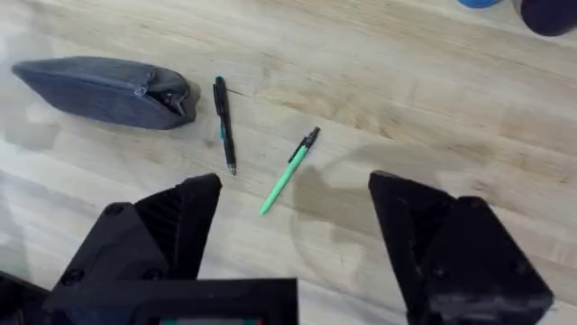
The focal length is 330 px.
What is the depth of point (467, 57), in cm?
44.2
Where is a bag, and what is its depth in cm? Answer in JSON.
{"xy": [113, 90], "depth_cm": 42.0}
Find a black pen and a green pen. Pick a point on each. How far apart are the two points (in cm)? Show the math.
Black pen: pixel (219, 87), depth ≈ 47.4 cm
Green pen: pixel (309, 139), depth ≈ 45.9 cm
Offset in the image plane ≈ 15.0 cm
Depth offset = 47.4 - 45.9 = 1.5 cm
Straight-line distance = √(offset in the image plane² + depth offset²) = √(15.0² + 1.5²) = 15.1 cm
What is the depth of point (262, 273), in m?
0.47
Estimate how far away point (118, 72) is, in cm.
42.0
